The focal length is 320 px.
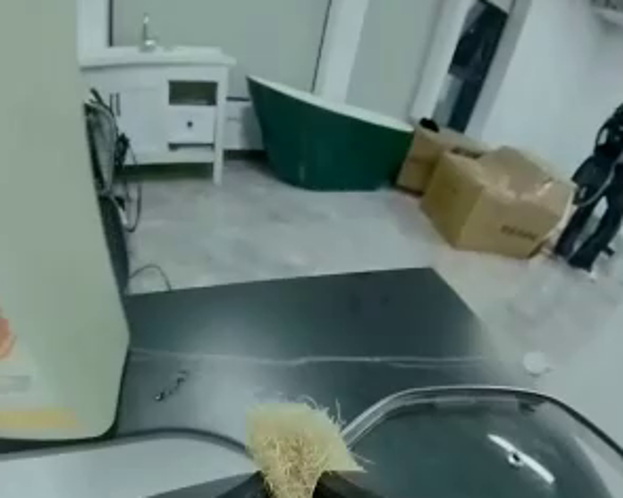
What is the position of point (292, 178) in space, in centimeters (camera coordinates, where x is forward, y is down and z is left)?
(238.4, -52.4, 13.6)

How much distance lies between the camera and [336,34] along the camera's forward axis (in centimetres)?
245.9

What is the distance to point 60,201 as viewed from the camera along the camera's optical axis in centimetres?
8.4

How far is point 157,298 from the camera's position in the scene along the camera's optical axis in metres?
0.191

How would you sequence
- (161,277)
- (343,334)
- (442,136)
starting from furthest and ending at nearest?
(442,136) > (161,277) > (343,334)

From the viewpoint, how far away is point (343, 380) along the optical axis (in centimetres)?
17.0

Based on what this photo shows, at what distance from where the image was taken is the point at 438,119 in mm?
3404

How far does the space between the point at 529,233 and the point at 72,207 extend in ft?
8.386

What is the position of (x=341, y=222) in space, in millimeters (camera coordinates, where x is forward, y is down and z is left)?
(2057, -169, -187)

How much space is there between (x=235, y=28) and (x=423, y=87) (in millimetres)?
1826

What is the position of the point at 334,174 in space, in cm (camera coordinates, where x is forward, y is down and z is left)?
(238.3, -55.2, -17.1)

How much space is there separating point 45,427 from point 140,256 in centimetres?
150.3

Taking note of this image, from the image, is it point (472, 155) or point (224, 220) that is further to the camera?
point (472, 155)

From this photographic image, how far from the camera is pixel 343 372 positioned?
0.175 m

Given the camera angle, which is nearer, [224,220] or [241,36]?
[224,220]

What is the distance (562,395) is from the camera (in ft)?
3.513

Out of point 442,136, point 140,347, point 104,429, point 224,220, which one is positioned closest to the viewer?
point 104,429

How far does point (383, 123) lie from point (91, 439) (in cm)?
250.8

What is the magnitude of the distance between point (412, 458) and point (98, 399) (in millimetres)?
153

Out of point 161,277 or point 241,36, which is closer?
point 161,277

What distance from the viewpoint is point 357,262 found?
1.720m

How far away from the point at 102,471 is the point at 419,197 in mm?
2819

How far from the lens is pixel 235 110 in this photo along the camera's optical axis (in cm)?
241.5
